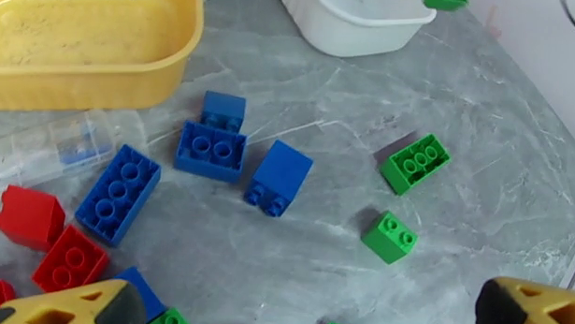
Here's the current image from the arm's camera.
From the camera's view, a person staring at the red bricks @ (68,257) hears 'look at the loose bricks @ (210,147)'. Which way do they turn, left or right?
right

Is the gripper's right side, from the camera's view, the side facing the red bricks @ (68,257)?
no

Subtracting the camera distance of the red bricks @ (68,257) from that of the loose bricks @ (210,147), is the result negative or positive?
positive

